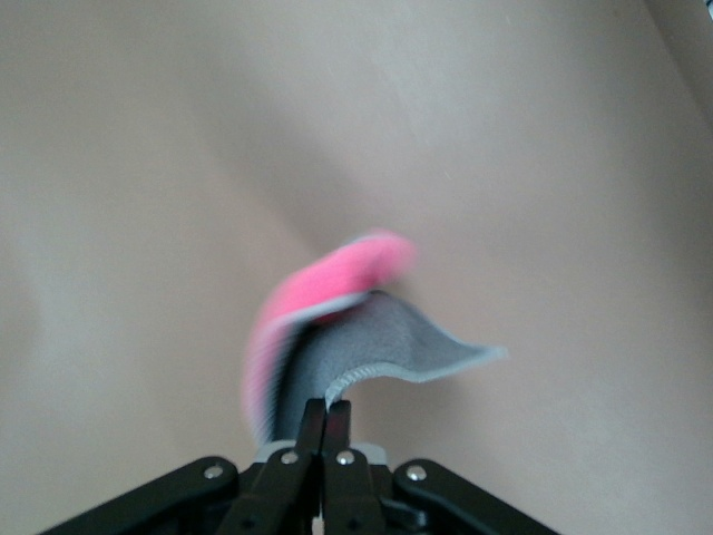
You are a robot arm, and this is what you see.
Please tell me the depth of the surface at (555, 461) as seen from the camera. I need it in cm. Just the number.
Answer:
45.2
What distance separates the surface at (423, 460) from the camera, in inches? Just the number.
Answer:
4.5
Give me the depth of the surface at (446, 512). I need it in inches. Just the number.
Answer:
3.8
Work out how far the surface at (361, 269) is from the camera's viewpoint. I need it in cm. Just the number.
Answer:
46.3
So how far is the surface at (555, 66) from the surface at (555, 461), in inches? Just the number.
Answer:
16.1
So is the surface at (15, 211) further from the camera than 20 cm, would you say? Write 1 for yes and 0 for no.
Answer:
1
